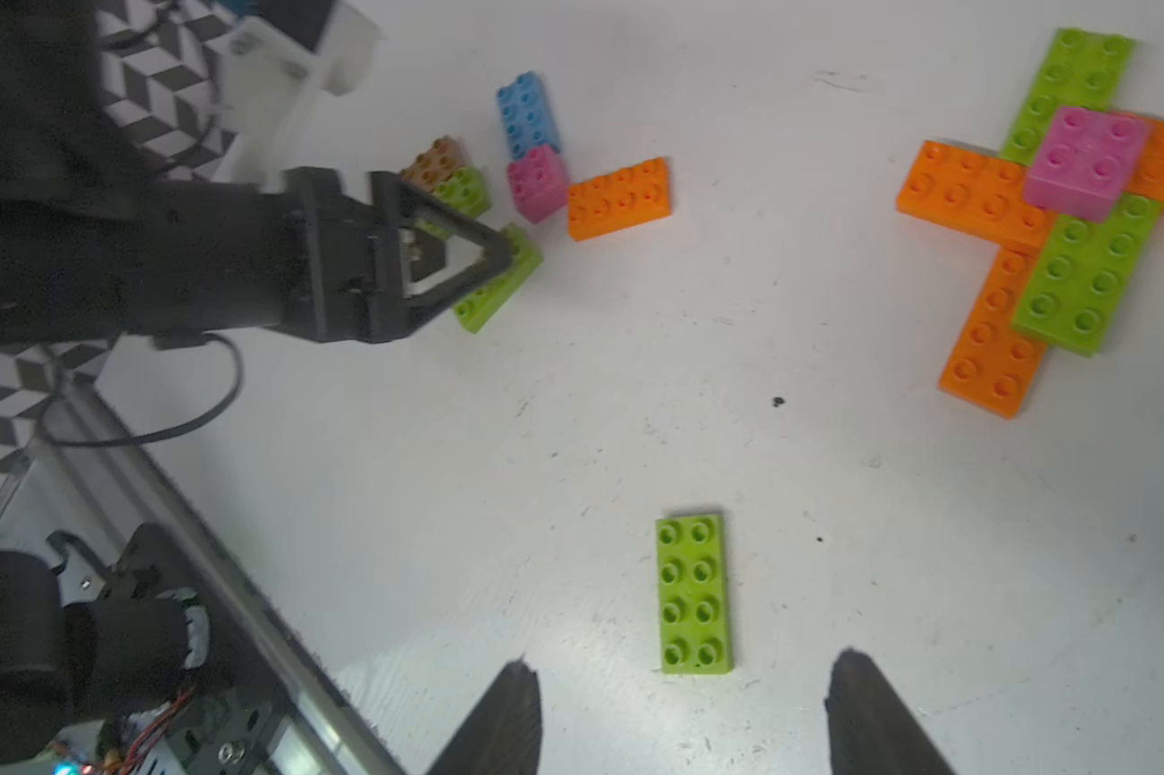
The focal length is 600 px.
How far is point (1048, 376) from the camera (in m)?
0.24
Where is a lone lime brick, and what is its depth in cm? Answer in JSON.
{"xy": [693, 595], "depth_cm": 26.2}
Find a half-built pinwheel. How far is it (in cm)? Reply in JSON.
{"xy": [1087, 162], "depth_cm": 23.2}
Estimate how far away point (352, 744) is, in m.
0.31
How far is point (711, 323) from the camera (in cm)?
29.5
